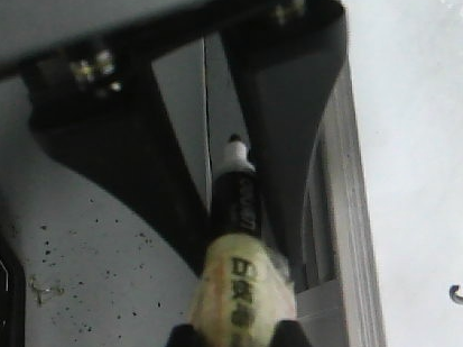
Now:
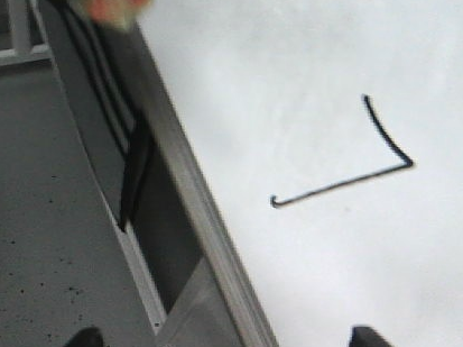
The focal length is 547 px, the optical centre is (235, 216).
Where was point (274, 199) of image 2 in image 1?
[455, 290]
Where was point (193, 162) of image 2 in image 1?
[365, 204]
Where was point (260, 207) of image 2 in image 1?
[434, 291]
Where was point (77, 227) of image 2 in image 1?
hidden
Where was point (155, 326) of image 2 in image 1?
hidden
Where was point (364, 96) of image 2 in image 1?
out of view
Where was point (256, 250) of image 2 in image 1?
[409, 339]
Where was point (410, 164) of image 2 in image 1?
out of view
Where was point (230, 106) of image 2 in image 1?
[436, 158]
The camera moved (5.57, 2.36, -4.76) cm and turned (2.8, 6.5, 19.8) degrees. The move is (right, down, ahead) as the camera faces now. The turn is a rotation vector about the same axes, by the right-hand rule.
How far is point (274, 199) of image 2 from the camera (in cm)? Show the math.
In image 1: (455, 290)
Lens distortion: small
With the camera's turn undone = (455, 290) rotated by (-2.8, -6.5, -19.8) degrees = (404, 247)
Disparity in x = 404 - 274 = 130 px
Pixels from centre = 404 - 235 = 169 px
Depth = (focal length × move right - pixels from centre × move ahead) / disparity = (547 × 5.57 - 169 × (-4.76)) / 130 = (3046.79 - (-804.44)) / 130 = 3851.23 / 130 = 29.6 cm
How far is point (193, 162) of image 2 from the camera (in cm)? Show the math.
In image 1: (365, 204)
Lens distortion: small
With the camera's turn undone = (365, 204) rotated by (-2.8, -6.5, -19.8) degrees = (295, 198)
Disparity in x = 295 - 193 = 102 px
Pixels from centre = 295 - 235 = 60 px
Depth = (focal length × move right - pixels from centre × move ahead) / disparity = (547 × 5.57 - 60 × (-4.76)) / 102 = (3046.79 - (-285.6)) / 102 = 3332.39 / 102 = 32.7 cm
